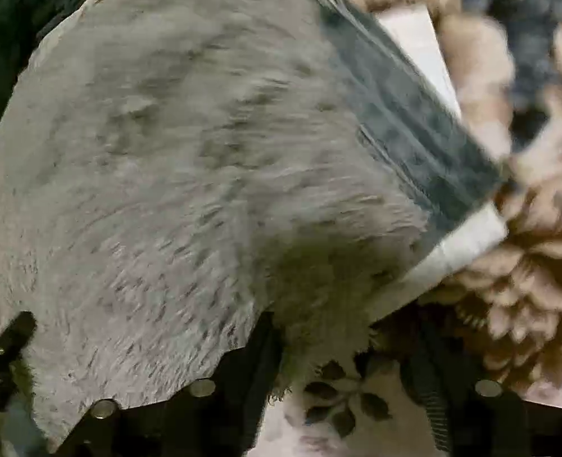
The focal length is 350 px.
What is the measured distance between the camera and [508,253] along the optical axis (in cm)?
18.2

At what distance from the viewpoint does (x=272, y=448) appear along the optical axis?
296 millimetres

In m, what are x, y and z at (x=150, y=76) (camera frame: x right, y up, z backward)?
(-0.062, 0.068, -0.141)

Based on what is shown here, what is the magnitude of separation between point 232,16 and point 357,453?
32.4cm

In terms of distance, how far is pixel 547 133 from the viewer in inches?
6.40

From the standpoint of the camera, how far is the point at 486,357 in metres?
0.198

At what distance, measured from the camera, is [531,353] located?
0.594ft

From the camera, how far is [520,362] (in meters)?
0.185

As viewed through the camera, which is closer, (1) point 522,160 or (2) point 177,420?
(2) point 177,420

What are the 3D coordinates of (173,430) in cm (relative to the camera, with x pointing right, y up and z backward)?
(-2.4, -4.1, -6.1)

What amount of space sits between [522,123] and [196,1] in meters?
0.196

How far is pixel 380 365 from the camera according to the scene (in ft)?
0.804

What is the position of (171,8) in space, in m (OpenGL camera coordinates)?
(-0.057, 0.103, -0.135)

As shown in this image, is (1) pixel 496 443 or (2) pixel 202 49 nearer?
(1) pixel 496 443

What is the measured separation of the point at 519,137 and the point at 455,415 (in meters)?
0.184

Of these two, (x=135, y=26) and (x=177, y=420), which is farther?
(x=135, y=26)

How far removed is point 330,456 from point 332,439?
0.021 m

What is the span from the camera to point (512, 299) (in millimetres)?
187

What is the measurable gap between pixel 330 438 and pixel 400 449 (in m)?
0.064

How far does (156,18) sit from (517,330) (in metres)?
0.282

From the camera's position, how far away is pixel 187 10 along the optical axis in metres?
0.134
